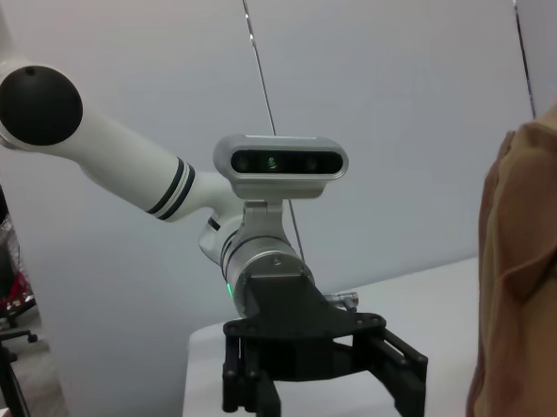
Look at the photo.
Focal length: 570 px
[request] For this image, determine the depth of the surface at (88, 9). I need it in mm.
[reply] 795 mm
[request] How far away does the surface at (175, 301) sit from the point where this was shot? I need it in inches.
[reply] 32.6 in
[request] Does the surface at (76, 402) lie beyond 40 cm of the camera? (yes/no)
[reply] Yes
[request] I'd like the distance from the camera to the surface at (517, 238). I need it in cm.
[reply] 31.0 cm
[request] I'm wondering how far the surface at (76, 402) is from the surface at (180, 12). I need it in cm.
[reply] 57.4 cm
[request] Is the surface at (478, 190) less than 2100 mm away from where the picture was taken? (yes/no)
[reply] Yes
